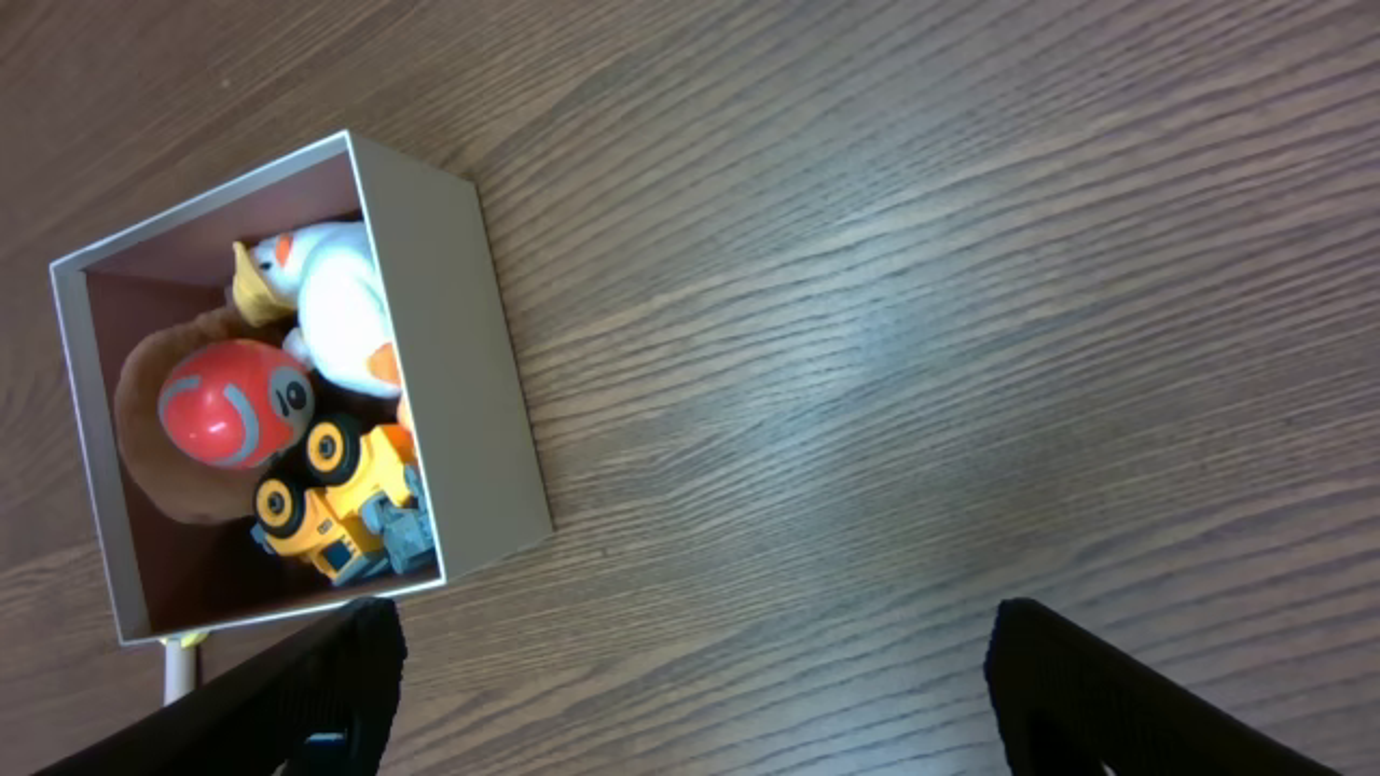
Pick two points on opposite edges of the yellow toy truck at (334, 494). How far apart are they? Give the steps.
Real size ≈ 7.8 cm
Edge pixels: (319, 419), (351, 577)
Size in the image = √((351 − 319)² + (577 − 419)²) = 161 px
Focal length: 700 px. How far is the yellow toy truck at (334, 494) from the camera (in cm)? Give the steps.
Depth = focal length × real size ÷ size in the image = 700 × 7.8 ÷ 161 = 33.9 cm
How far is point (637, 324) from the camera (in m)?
0.349
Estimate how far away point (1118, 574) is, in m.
0.285
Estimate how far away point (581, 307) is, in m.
0.358
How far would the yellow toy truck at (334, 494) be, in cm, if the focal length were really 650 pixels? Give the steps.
Depth = focal length × real size ÷ size in the image = 650 × 7.8 ÷ 161 = 31.5 cm
